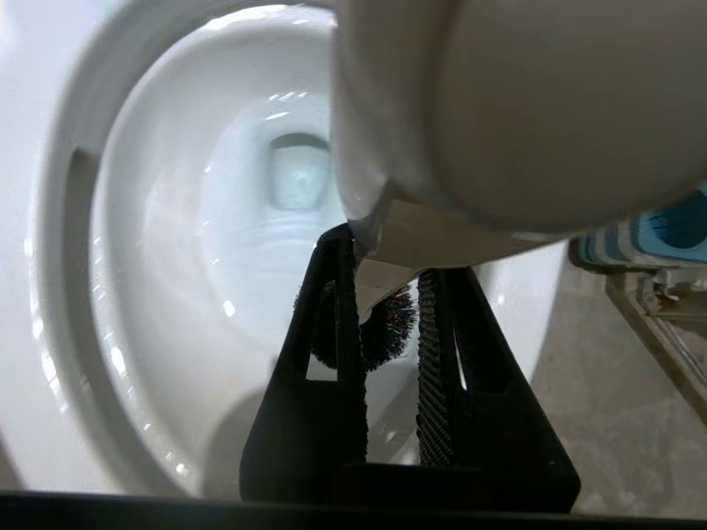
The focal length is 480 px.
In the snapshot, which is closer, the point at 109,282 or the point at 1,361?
the point at 1,361

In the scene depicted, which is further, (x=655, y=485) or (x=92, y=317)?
(x=655, y=485)

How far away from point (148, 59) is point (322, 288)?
315mm

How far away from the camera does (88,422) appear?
277mm

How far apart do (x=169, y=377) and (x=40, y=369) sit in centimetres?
10.3

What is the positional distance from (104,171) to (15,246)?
3.74 inches

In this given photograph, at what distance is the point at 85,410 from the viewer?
0.28 m

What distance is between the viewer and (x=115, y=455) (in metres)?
0.28

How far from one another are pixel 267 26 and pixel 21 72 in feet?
0.56

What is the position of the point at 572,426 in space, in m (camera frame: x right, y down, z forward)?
(0.321, 0.237, 0.704)

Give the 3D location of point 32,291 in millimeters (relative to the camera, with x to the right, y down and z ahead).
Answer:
(-189, 15, 272)

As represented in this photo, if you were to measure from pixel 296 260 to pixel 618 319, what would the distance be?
20.80 inches

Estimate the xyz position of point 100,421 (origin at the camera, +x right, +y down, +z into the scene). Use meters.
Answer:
(-0.157, 0.097, 0.288)

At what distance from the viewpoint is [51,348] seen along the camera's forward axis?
0.27 meters

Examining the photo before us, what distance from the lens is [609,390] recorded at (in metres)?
0.71

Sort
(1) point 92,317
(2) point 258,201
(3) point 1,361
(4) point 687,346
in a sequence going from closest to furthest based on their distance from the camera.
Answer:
(3) point 1,361
(1) point 92,317
(2) point 258,201
(4) point 687,346

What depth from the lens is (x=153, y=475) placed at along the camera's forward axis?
0.30 metres

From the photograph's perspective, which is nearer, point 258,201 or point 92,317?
point 92,317

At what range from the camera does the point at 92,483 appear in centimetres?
26.5

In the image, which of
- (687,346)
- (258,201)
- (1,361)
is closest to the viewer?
(1,361)

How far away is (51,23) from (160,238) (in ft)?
0.56

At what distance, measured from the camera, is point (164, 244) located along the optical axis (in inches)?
15.66

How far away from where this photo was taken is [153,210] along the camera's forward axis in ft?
1.28
